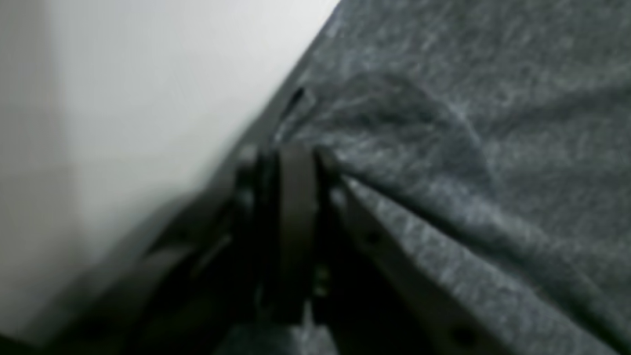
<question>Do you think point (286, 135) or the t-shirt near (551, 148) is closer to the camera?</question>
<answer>point (286, 135)</answer>
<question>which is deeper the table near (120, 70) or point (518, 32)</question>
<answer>point (518, 32)</answer>
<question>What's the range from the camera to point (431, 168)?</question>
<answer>~15.0 cm</answer>
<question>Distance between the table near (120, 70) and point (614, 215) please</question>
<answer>~22.1 cm</answer>
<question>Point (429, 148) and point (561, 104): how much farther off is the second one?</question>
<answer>~4.0 cm</answer>
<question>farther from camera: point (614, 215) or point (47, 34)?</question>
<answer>point (614, 215)</answer>
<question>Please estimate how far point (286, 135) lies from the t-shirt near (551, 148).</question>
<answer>~11.9 cm</answer>
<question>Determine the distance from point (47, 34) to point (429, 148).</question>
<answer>~12.5 cm</answer>
